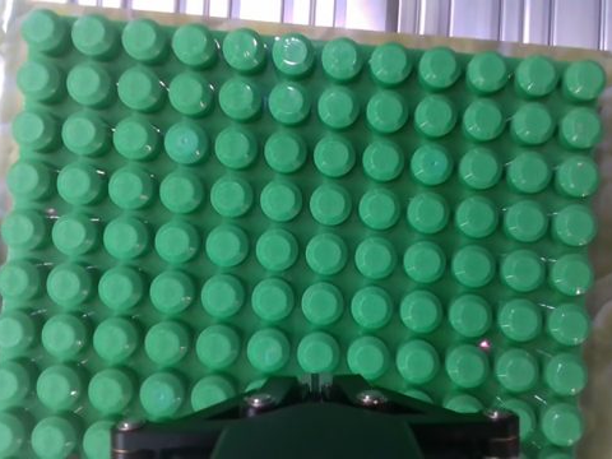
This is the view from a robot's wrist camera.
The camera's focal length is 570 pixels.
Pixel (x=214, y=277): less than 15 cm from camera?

no

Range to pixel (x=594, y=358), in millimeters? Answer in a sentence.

Pixel (x=594, y=358) is at a depth of 426 mm.

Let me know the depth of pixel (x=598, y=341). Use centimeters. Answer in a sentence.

Pixel (x=598, y=341) is at a depth of 42.7 cm.

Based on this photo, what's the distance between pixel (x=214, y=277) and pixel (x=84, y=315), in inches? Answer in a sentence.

Between pixel (x=214, y=277) and pixel (x=84, y=315), the distance is 3.4 in.

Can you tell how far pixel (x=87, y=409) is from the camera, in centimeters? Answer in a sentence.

In this image, the depth of pixel (x=87, y=409) is roughly 37.3 cm.

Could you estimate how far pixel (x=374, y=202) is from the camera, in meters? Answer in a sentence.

From the viewpoint of this photo, pixel (x=374, y=202) is 0.368 m away.

